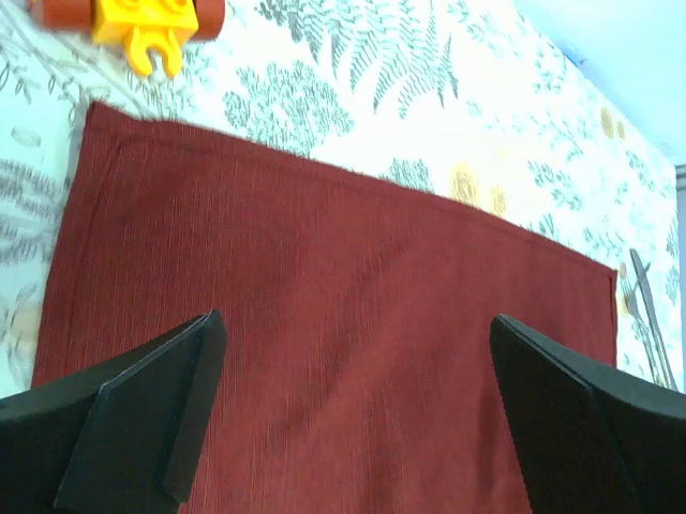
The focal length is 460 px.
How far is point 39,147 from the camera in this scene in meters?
0.156

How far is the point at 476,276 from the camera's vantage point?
1.009 ft

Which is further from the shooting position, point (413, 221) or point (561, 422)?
point (413, 221)

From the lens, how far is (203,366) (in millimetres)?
132

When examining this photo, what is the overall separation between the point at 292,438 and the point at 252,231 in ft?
0.310

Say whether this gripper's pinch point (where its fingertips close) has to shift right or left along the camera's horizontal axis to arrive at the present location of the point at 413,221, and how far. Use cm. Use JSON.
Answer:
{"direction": "right", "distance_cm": 3.8}

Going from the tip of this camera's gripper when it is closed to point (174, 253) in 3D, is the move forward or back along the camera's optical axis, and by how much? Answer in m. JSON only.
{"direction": "forward", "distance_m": 0.032}

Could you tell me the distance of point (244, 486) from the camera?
191 millimetres

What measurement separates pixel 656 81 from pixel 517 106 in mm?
230

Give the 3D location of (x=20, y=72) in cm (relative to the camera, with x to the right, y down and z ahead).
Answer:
(-10.6, -6.1, 15.5)

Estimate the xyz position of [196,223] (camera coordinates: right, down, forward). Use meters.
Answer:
(-0.059, -0.014, 0.187)

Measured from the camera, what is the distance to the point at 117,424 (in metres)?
0.087

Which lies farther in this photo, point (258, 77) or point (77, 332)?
point (258, 77)

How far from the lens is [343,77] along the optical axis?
0.246m

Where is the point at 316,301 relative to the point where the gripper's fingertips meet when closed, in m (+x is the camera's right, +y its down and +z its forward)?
(-0.016, 0.001, 0.073)

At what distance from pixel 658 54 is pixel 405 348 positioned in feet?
1.324

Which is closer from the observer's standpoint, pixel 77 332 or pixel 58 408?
pixel 58 408

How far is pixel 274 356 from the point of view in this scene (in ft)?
0.673

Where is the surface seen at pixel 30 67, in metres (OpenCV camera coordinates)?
(-0.104, -0.063, 0.157)

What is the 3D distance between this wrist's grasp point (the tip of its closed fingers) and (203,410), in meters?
0.052

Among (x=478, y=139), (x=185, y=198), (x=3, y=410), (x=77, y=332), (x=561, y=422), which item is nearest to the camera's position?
(x=3, y=410)

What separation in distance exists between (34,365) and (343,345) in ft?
0.419

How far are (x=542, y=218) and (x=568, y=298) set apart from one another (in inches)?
3.02

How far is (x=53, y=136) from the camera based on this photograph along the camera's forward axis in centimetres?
15.9

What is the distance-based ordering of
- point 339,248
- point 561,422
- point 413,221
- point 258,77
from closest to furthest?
point 561,422 < point 258,77 < point 339,248 < point 413,221

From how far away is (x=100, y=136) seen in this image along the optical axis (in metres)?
0.168

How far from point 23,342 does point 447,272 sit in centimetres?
21.8
